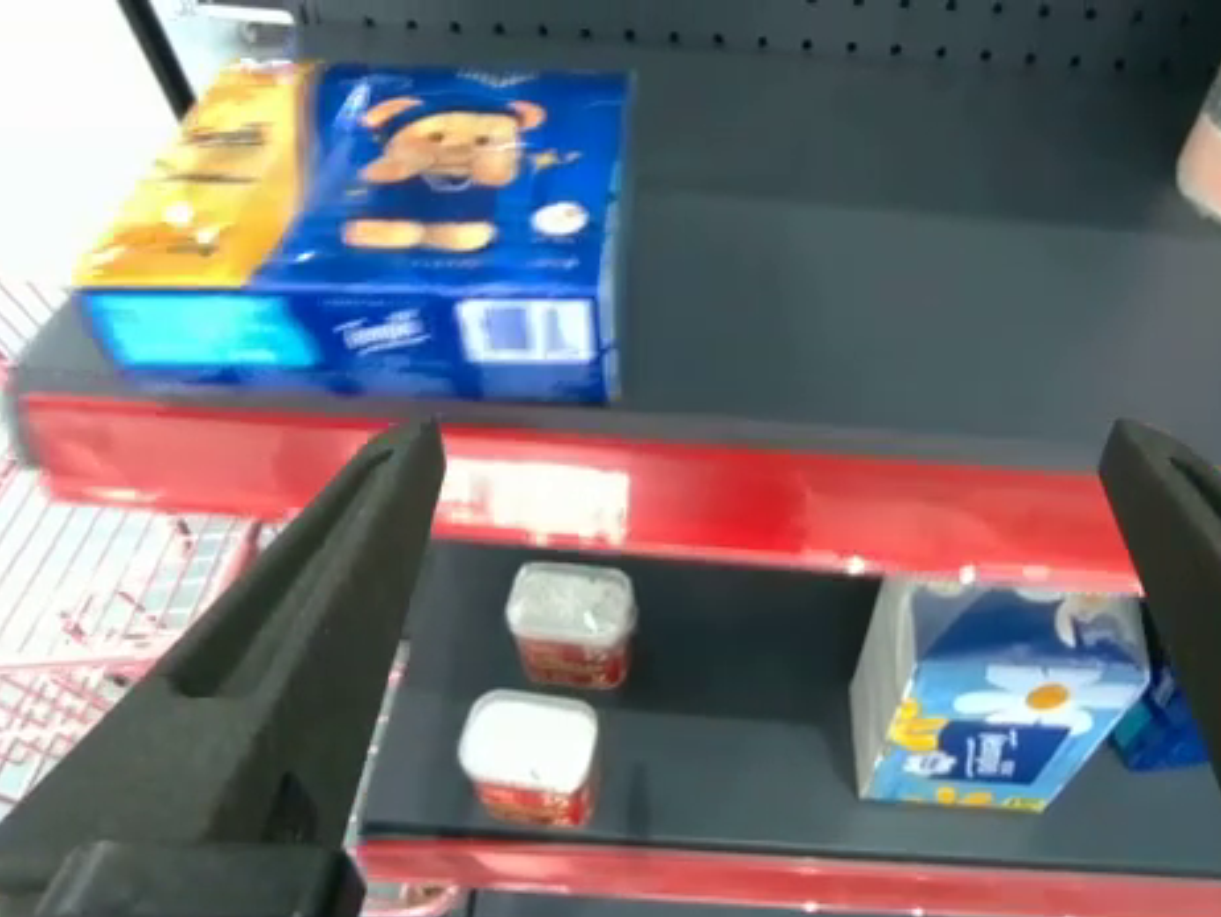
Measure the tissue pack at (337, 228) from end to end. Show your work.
Real size ≈ 15.2 cm
Endpoints: (117, 220), (613, 239)
Apparent size = √((613 − 117)² + (239 − 220)²) = 496 px
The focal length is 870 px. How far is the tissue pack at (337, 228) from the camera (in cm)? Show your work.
Depth = focal length × real size ÷ apparent size = 870 × 15.2 ÷ 496 = 26.7 cm
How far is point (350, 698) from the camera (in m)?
0.09
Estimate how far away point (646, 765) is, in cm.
64.2
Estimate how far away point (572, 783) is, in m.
0.56
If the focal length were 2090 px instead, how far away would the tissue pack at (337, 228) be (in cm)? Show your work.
Depth = focal length × real size ÷ apparent size = 2090 × 15.2 ÷ 496 = 64.0 cm
